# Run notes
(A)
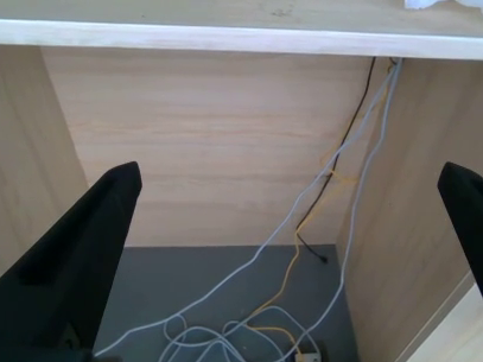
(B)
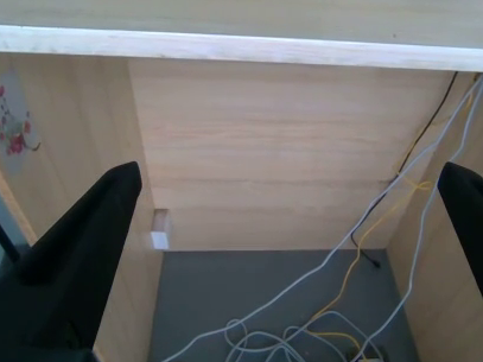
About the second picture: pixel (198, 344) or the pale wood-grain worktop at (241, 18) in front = pale wood-grain worktop at (241, 18)
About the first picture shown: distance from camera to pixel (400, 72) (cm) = 80.9
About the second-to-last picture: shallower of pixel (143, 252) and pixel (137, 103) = pixel (137, 103)
